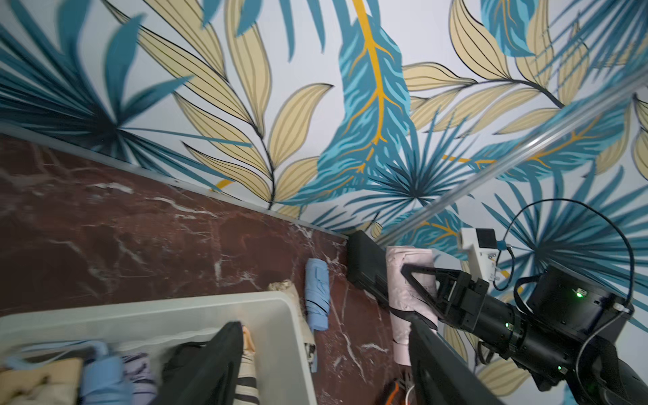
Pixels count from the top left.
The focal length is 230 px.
The point at <441, 344> vs the point at <166, 304>, which is nearer the lens?
The point at <441, 344>, by the look of it.
camera to the point at <360, 45> distance pls
About 395 millimeters.
Looking at this photo, what's the depth of the point at <589, 141>?
It's roughly 627 millimeters from the lens.
What depth does the camera see the point at <133, 312> at?
Estimated at 211 millimeters.
How far away from the viewer does the point at <192, 236> sit?
Around 441 millimeters.
How far back from the lens is the point at <153, 328>?
Depth: 249 millimeters.
Estimate the distance that separates the point at <589, 141> and the point at <441, 344>.
Just about 909 millimeters.
